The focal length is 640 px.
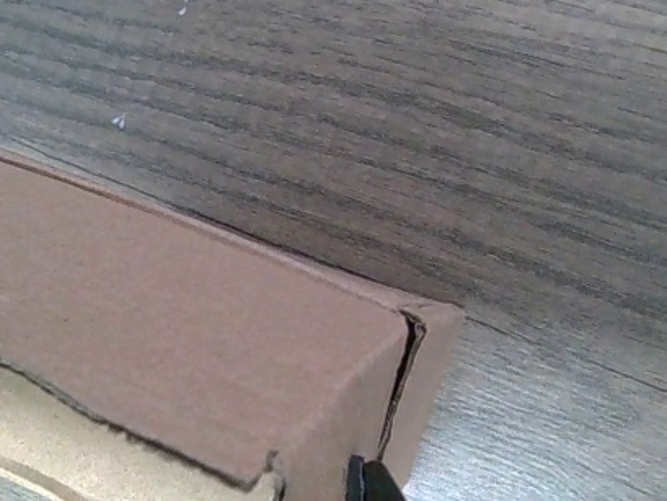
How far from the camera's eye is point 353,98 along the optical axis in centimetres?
21.9

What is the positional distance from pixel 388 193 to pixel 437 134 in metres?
0.03

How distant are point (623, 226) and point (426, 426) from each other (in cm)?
8.8

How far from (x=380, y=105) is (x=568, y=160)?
0.06m

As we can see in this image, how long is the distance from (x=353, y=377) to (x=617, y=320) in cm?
12.2

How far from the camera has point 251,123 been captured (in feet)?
0.75

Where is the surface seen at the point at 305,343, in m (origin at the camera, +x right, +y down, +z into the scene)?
(-0.005, 0.016, 0.111)

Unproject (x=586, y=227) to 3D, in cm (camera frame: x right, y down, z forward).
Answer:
(7.8, -0.7, 19.7)

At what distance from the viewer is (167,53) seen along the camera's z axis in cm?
23.8

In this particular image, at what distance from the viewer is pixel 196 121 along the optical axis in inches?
9.19

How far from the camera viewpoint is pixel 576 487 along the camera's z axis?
0.632 ft

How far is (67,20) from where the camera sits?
0.25 m

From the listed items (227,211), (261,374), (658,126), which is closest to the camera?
(261,374)

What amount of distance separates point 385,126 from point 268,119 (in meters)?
0.04

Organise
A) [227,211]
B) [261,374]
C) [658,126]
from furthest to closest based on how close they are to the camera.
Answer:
1. [227,211]
2. [658,126]
3. [261,374]

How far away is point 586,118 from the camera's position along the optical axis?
199 millimetres

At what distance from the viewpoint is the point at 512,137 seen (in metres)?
0.20

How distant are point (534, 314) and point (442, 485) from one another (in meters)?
0.06

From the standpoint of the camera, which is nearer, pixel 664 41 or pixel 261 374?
pixel 261 374

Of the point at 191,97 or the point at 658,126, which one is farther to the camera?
the point at 191,97

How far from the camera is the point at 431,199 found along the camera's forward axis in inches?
8.26

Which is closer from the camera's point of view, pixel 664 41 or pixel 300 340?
pixel 300 340

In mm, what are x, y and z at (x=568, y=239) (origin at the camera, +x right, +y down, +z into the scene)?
(73, -3, 198)
